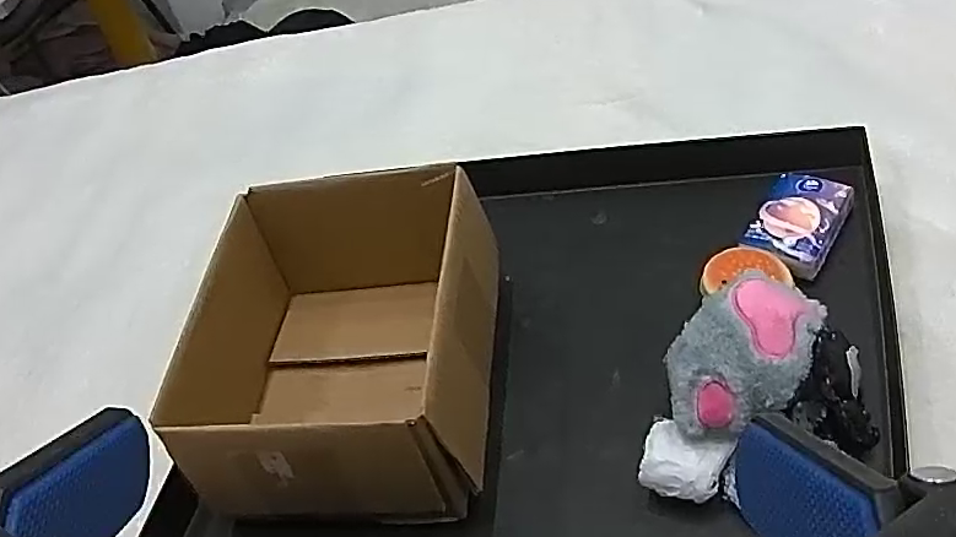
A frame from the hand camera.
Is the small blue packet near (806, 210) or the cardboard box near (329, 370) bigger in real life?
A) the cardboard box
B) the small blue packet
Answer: A
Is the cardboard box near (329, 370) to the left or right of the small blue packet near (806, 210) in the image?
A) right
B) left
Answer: B
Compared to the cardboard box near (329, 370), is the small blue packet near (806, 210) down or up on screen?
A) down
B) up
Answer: B
